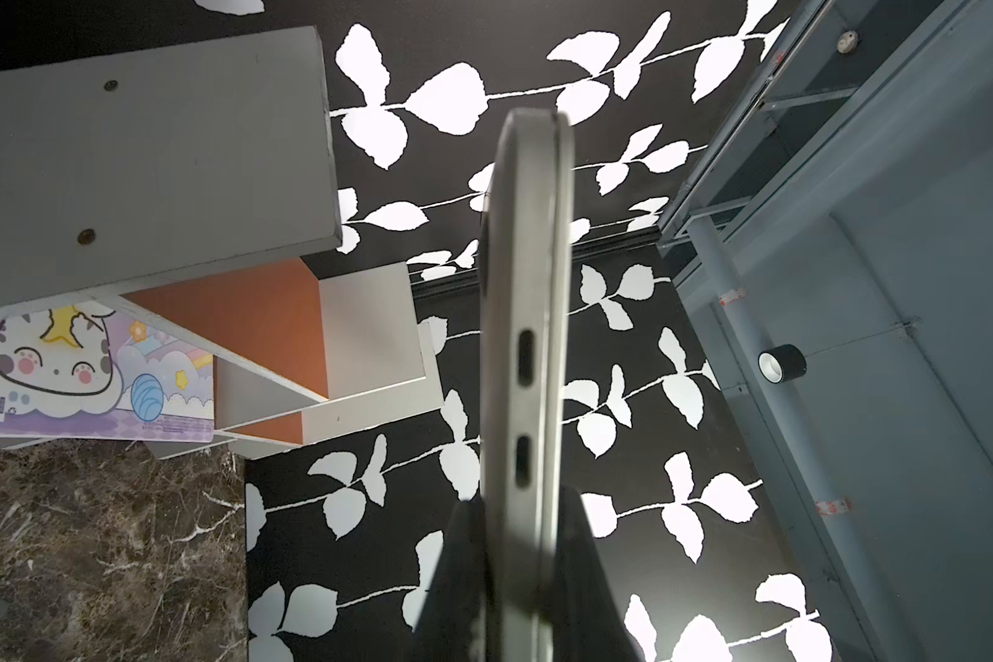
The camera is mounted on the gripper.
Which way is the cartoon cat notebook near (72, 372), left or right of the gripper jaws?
left
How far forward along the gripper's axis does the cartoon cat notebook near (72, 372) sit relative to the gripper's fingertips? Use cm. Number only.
18.1
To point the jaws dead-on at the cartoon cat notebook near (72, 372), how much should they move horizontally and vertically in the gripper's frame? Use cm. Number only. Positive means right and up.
-31.3, -10.6
